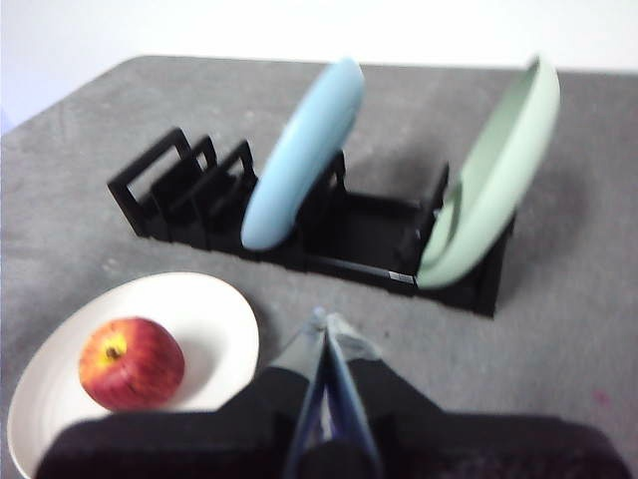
1. Which has more distance from the camera: the spot at x=112, y=214 or the spot at x=335, y=373?
The spot at x=112, y=214
2. depth check: the spot at x=589, y=252 vs the spot at x=332, y=403, which is farther
The spot at x=589, y=252
3. is the camera less than 1.4 inches away from the spot at x=489, y=458
No
4. camera to the spot at x=511, y=363 distance pls
Answer in inches.
Around 13.6 inches
